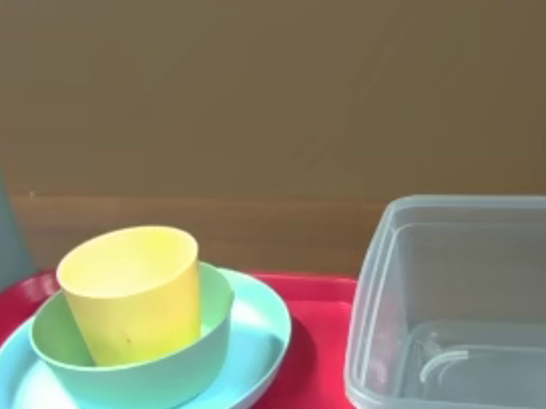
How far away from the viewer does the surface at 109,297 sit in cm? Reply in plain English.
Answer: In camera coordinates, the surface at 109,297 has a depth of 33.2 cm.
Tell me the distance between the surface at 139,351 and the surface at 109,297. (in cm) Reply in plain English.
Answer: The surface at 139,351 and the surface at 109,297 sit about 3.6 cm from each other.
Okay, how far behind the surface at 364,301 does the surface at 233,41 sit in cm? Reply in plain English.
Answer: The additional distance from the camera to the surface at 233,41, beyond the surface at 364,301, is 32.6 cm.
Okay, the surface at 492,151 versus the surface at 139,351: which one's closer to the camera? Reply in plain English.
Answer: Comparing the surface at 492,151 and the surface at 139,351, the smaller distance from the camera belongs to the surface at 139,351.
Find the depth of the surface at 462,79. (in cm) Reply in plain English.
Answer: The distance between the lens and the surface at 462,79 is 56.1 cm.
